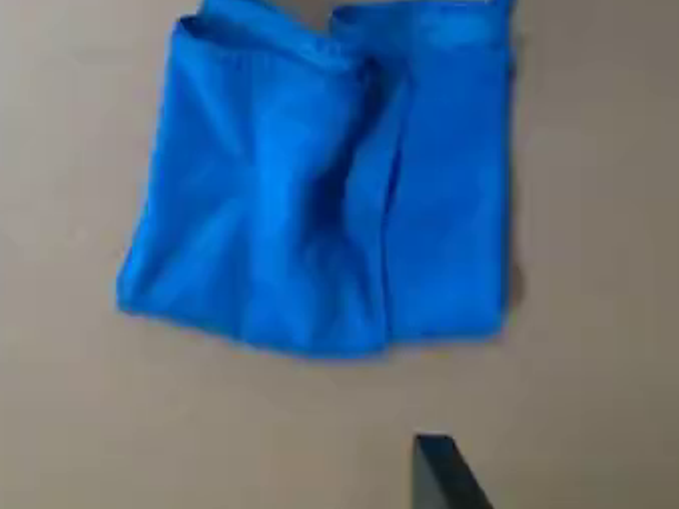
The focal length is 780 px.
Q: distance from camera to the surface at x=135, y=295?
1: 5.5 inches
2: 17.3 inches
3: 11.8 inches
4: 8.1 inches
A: 3
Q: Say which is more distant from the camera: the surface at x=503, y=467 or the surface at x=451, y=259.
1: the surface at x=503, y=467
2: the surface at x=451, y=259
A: 1
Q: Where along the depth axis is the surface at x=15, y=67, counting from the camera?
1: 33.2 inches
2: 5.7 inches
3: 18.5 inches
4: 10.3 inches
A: 4
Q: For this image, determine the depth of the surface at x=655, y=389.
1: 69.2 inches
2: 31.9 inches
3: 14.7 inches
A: 3
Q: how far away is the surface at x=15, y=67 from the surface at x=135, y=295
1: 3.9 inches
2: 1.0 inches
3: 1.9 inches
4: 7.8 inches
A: 1
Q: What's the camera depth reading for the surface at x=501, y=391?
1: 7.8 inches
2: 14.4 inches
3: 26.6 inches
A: 2
